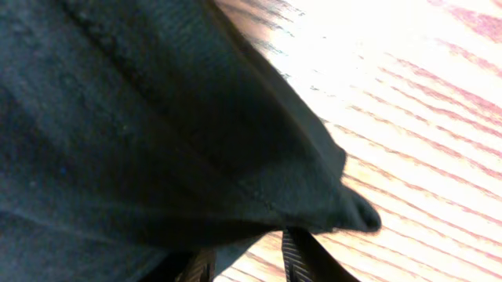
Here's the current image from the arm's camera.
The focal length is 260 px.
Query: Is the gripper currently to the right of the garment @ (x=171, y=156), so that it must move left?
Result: yes
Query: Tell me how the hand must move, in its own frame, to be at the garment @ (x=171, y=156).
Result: left by 0.028 m / up by 0.028 m / forward by 0.008 m
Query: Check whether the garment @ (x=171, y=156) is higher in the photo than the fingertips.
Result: yes
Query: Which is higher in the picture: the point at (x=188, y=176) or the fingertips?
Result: the point at (x=188, y=176)
